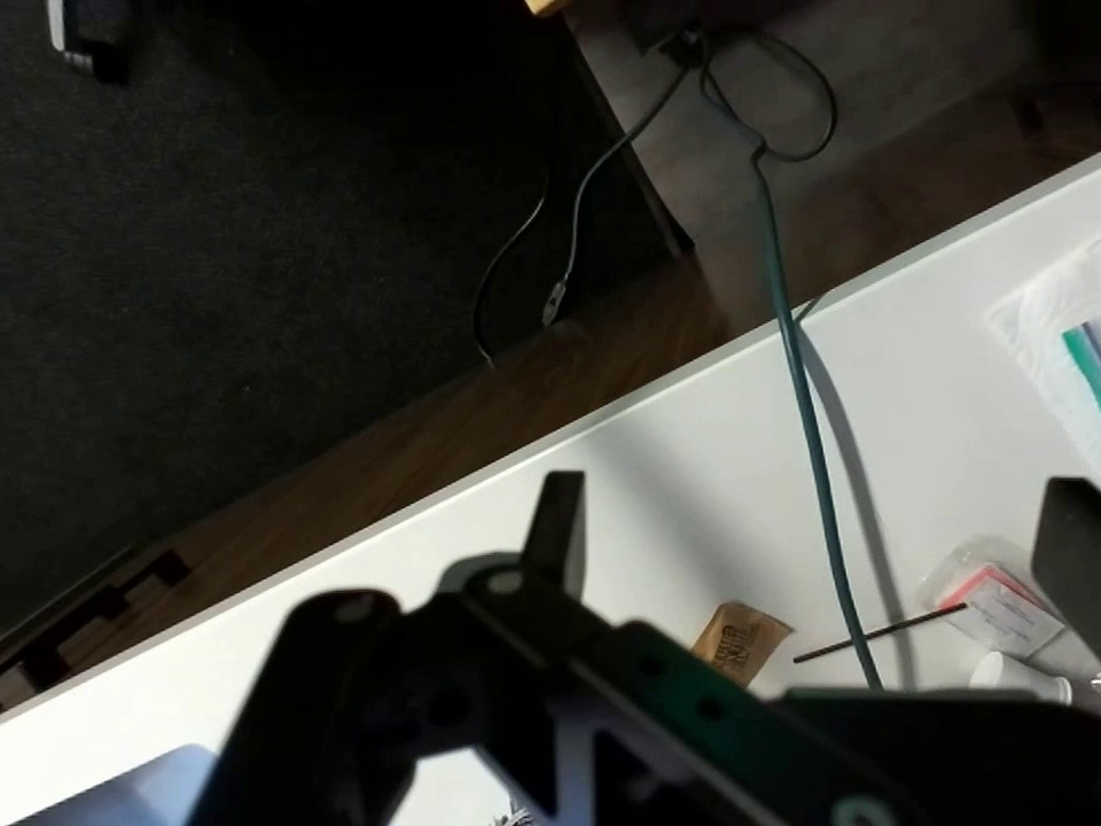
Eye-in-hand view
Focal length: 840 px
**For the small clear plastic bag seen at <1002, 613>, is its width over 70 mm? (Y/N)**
Y

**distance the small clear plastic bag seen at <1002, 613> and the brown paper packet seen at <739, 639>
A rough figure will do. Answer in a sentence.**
distance from the small clear plastic bag seen at <1002, 613> to the brown paper packet seen at <739, 639> is roughly 169 mm

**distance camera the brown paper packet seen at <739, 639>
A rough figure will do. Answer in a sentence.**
The brown paper packet seen at <739, 639> appears at a camera distance of 569 mm.

